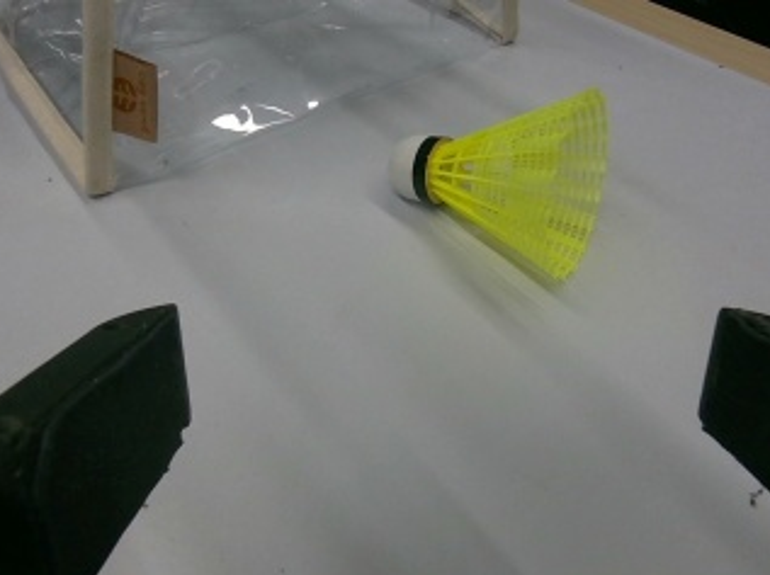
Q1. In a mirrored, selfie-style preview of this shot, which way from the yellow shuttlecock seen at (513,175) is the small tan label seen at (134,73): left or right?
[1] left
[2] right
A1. 2

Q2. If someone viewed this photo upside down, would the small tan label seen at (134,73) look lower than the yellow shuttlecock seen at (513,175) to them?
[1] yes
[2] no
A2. 1

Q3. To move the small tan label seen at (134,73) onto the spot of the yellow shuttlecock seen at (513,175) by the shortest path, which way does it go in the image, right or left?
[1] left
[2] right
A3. 2

